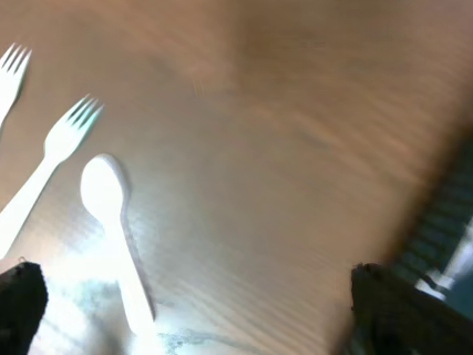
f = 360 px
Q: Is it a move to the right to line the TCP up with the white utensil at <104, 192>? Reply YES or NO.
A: NO
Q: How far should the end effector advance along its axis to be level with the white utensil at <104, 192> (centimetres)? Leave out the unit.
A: 19.7
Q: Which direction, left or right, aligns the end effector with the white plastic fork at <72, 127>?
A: left
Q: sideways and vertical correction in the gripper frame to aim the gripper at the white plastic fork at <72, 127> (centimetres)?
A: left 10.5 / down 4.2
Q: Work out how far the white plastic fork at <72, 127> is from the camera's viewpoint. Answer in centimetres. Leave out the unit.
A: 31.1
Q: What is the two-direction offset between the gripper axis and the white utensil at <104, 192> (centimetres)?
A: left 7.8 / down 9.5
